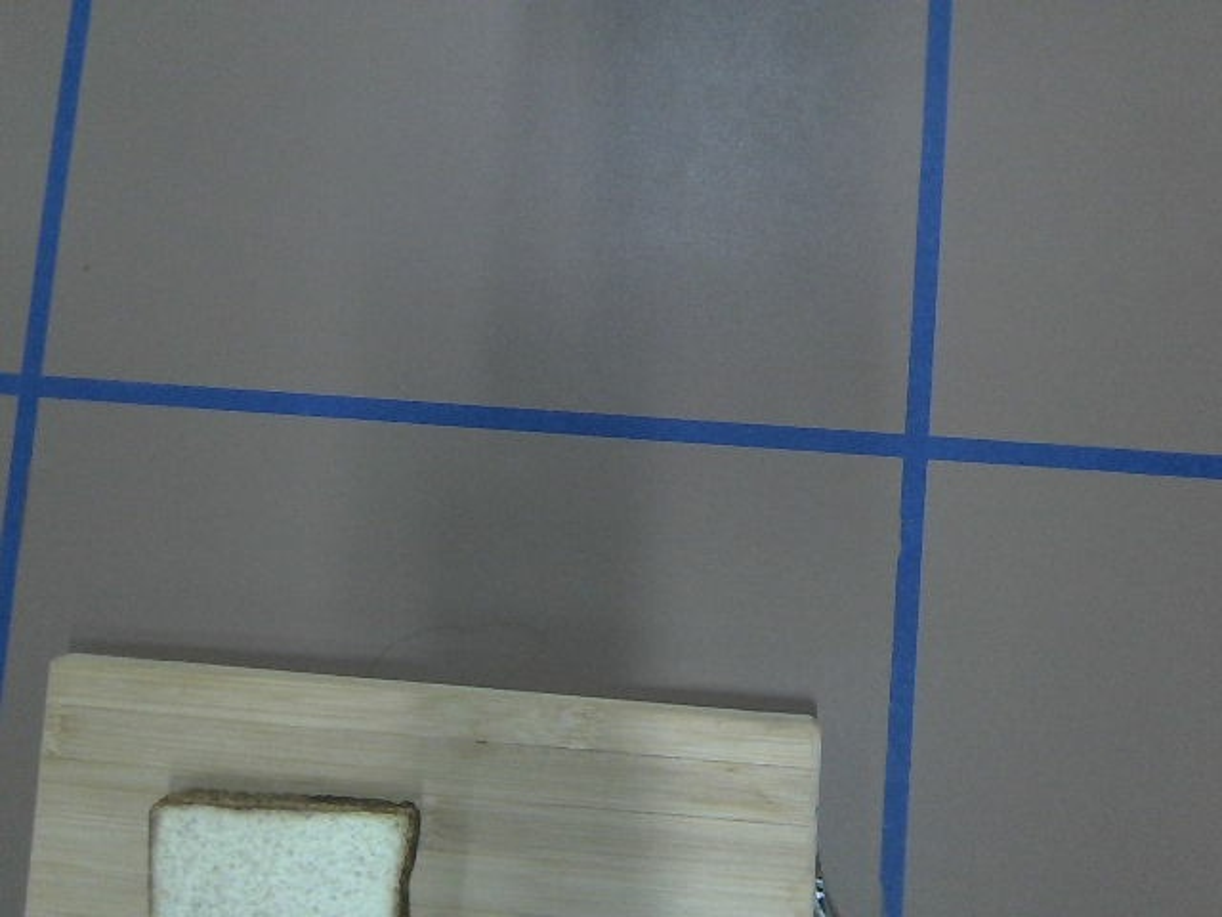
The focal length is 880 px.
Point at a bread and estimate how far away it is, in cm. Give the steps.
Pixel: (231, 854)
Edges: (149, 853), (415, 853)
Apparent size = 415 - 149 = 266 px
Real size: about 10.8 cm
Distance from the camera = focal length * real size / apparent size = 880 * 10.8 / 266 = 35.7 cm
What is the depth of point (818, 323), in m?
0.387
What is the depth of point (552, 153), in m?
0.402
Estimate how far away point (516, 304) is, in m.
0.398
